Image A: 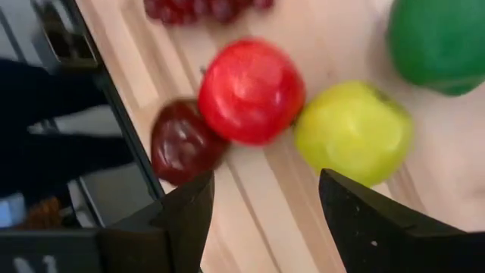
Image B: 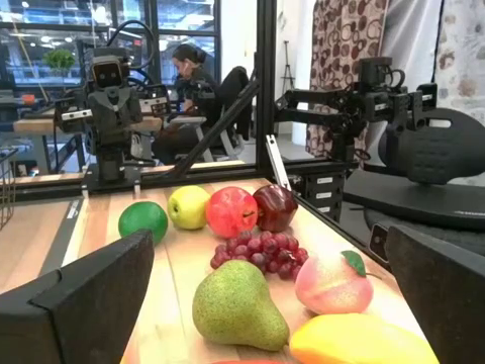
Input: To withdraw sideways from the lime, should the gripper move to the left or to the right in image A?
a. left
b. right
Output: a
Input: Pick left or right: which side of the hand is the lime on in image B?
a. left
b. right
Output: a
